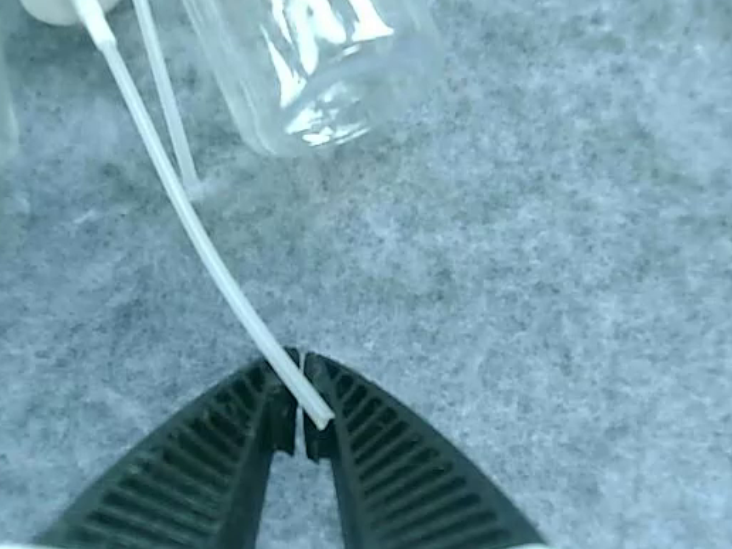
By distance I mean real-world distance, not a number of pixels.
Euclidean distance the point at column 216, row 339 to the point at column 56, row 485 - 4.4 cm.
the point at column 729, row 443 range from camera - 13.4 cm.
closer one (the point at column 229, row 525, the point at column 597, row 491) - The point at column 229, row 525.
